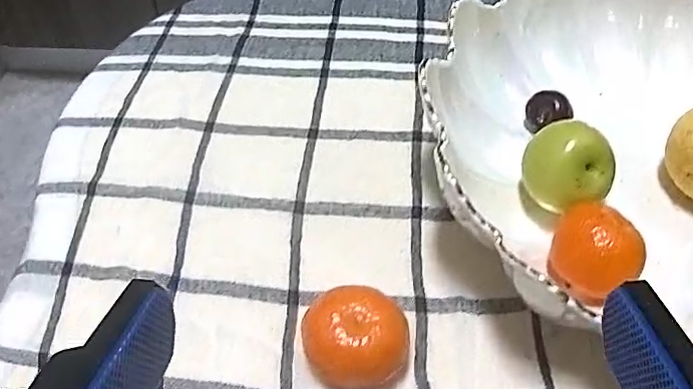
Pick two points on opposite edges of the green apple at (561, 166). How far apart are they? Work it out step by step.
Actual size ≈ 5.0 cm
Edges: (520, 181), (610, 149)
Size in pixels = sqrt((610 - 520)^2 + (181 - 149)^2) = 96 px
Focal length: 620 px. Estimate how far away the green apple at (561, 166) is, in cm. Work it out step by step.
Depth = focal length * actual size / size in pixels = 620 * 5.0 / 96 = 32.3 cm
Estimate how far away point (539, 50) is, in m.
0.385
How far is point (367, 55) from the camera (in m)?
0.421
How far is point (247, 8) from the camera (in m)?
0.456
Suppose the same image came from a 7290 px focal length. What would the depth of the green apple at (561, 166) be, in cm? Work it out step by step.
Depth = focal length * actual size / size in pixels = 7290 * 5.0 / 96 = 379.7 cm
